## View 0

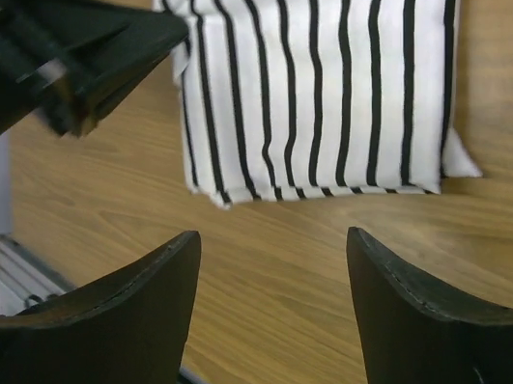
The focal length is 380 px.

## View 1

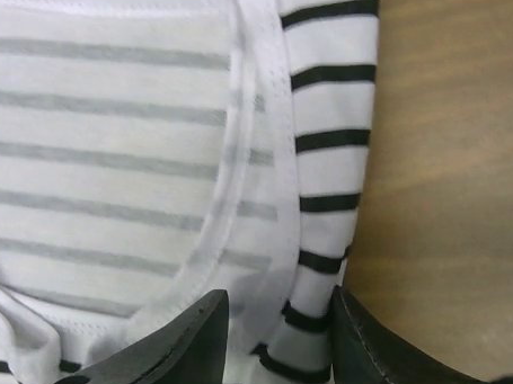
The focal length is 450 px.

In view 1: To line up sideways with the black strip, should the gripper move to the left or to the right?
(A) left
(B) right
(B)
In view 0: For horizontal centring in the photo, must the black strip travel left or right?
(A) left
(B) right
(A)
